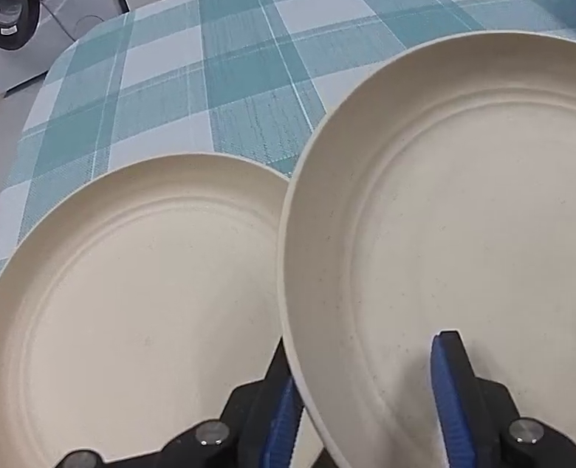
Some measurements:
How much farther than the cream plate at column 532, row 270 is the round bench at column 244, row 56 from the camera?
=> The depth of the round bench at column 244, row 56 exceeds that of the cream plate at column 532, row 270 by 0.206 meters.
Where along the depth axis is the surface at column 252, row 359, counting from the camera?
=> Along the camera's viewing axis, the surface at column 252, row 359 is 0.185 meters out.
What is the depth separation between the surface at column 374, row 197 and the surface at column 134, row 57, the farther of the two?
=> Along the optical axis, the surface at column 134, row 57 is offset behind the surface at column 374, row 197 by 0.236 meters.
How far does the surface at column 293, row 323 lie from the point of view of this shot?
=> In camera coordinates, the surface at column 293, row 323 has a depth of 0.109 meters.
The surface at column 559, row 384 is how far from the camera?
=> The camera sees the surface at column 559, row 384 at a depth of 0.115 meters.
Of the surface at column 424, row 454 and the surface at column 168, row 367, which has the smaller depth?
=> The nearer to the camera, of the surface at column 424, row 454 and the surface at column 168, row 367, is the surface at column 424, row 454.
